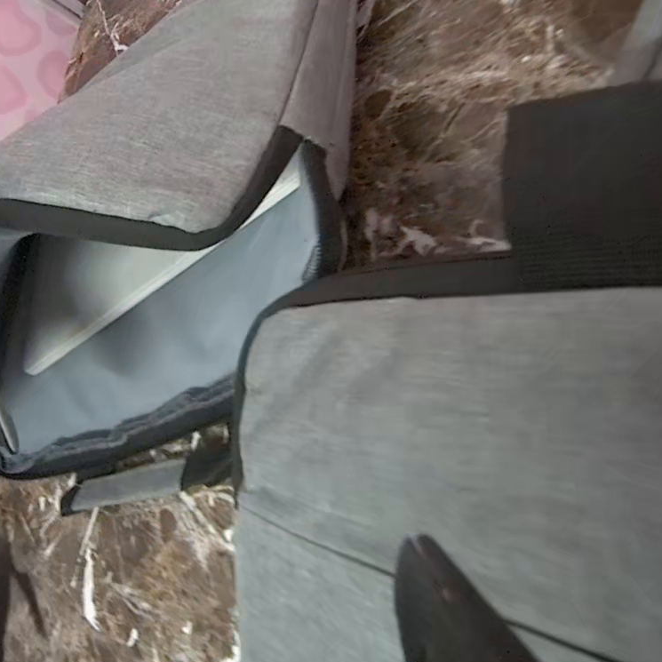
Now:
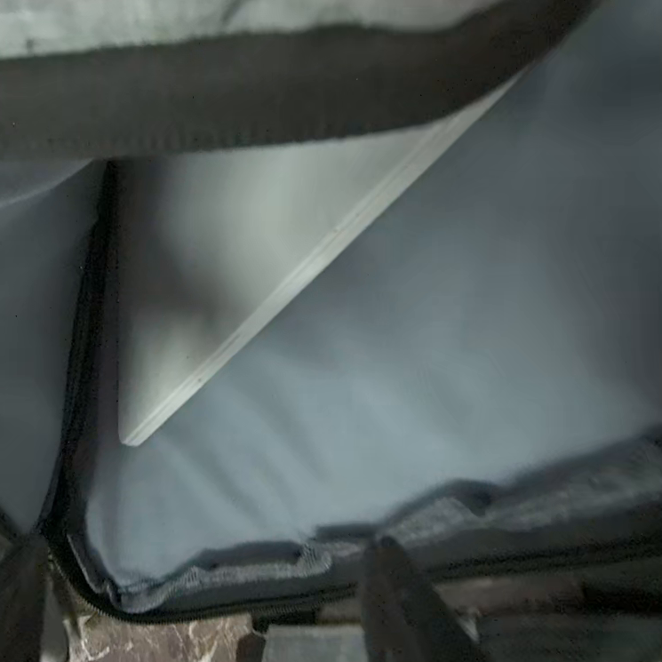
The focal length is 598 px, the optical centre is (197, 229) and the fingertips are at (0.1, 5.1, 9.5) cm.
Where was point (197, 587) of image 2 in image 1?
[53, 457]
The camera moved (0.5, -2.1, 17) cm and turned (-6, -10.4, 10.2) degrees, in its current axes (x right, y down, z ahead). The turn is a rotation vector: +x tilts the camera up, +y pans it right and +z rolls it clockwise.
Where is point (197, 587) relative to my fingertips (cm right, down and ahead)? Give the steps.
Match in image 1: (53, 457)
Lens distortion: small
Corrected for the turn = (53, 457) rotated by (6, 10.4, -10.2) degrees = (201, 395)
Disparity in y = 395 - 587 = -192 px
Pixels from centre = 395 - 229 = 166 px
Depth = (focal length * move down - pixels from centre * move ahead) / disparity = (598 * (-2.1) - 166 * 17) / (-192) = (-1255.8 - 2822) / (-192) = -4077.8 / (-192) = 21.2 cm
Right of the camera ≈ 0.0 cm
Down from the camera ≈ 11.9 cm
Offset = (right, down, depth) - fingertips = (0.0, 11.9, 21.2) - (0.1, 5.1, 9.5) = (-0.1, 6.8, 11.7) cm
If I closed now, would that point be between the fingertips? no
